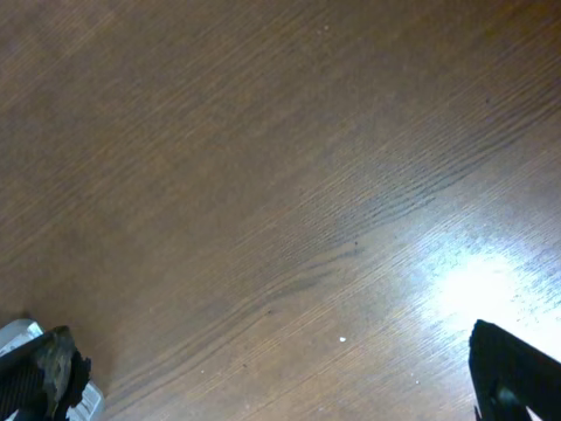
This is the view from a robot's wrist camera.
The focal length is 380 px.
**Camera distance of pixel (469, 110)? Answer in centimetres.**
about 32.9 centimetres

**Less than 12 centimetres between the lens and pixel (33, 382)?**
yes

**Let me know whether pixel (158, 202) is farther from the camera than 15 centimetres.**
yes

